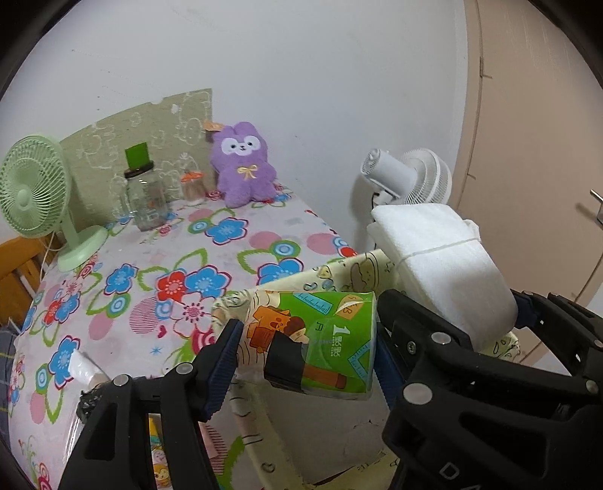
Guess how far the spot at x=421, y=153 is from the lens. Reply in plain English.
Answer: Seen from the camera, the spot at x=421, y=153 lies at a depth of 0.599 m.
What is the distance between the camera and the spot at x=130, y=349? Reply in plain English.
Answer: The spot at x=130, y=349 appears at a camera distance of 0.211 m.
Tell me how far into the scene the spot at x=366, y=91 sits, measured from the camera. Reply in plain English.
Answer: The distance from the camera to the spot at x=366, y=91 comes out to 0.563 m.
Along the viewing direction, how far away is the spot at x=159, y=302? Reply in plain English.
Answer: The spot at x=159, y=302 is at a depth of 0.272 m.
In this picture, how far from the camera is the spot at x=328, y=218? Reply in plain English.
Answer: Along the camera's viewing axis, the spot at x=328, y=218 is 0.812 m out.
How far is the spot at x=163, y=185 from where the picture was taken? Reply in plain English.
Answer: The estimated depth of the spot at x=163, y=185 from the camera is 0.502 m.
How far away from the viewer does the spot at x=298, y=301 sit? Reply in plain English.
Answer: The spot at x=298, y=301 appears at a camera distance of 0.120 m.
